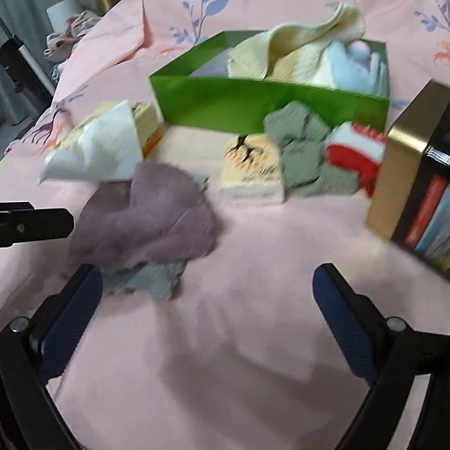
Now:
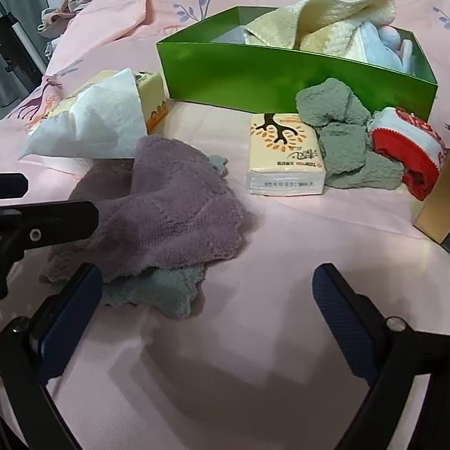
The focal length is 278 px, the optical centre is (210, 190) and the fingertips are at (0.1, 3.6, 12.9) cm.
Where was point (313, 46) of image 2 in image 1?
[284, 70]
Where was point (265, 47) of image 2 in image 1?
[238, 78]
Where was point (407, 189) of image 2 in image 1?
[363, 194]
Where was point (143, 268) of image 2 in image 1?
[135, 264]
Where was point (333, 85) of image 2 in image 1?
[293, 108]
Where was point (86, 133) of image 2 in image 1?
[93, 161]
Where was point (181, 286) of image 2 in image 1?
[164, 277]
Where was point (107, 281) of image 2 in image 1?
[108, 275]
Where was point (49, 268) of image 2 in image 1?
[66, 266]
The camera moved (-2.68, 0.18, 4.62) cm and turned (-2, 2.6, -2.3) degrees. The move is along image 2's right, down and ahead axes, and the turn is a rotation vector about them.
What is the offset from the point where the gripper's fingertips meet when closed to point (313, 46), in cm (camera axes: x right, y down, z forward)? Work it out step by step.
In image 1: (284, 70)
Lens distortion: too large to triangulate
Depth: about 23.7 cm
Right of the camera: about 10.3 cm
Down from the camera: about -14.3 cm
From the fingertips = (right, down, depth) - fingertips = (10.3, -14.3, 23.7) - (0.1, 3.6, 12.9) = (10.2, -17.9, 10.8) cm
Between the fingers? no
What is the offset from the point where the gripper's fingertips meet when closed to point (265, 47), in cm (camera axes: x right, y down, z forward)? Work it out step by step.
In image 1: (238, 78)
Lens distortion: too large to triangulate
Depth: about 20.6 cm
Right of the camera: about 4.6 cm
Down from the camera: about -11.9 cm
From the fingertips = (right, down, depth) - fingertips = (4.6, -11.9, 20.6) - (0.1, 3.6, 12.9) = (4.5, -15.5, 7.7) cm
Between the fingers? no
